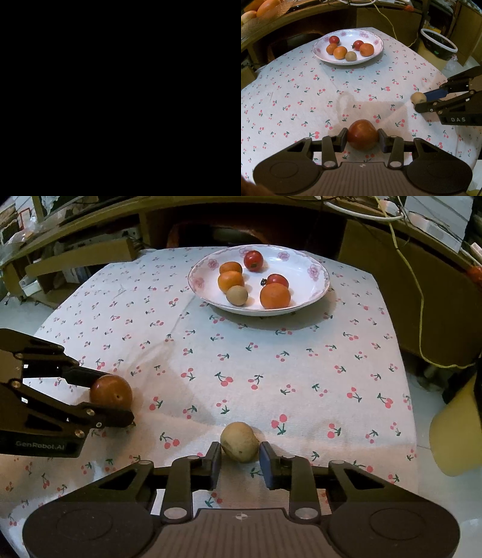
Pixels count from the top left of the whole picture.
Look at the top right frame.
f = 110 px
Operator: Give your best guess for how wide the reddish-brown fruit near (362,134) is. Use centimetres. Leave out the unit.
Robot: 3.9
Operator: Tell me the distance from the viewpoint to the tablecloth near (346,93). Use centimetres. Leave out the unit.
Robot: 20.9
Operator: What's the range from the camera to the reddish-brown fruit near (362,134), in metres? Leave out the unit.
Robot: 0.132
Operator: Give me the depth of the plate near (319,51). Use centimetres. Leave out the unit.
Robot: 25.2
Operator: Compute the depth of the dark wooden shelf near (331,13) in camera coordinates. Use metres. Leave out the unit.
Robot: 0.347
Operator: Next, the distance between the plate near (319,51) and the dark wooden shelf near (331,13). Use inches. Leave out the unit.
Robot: 10.5
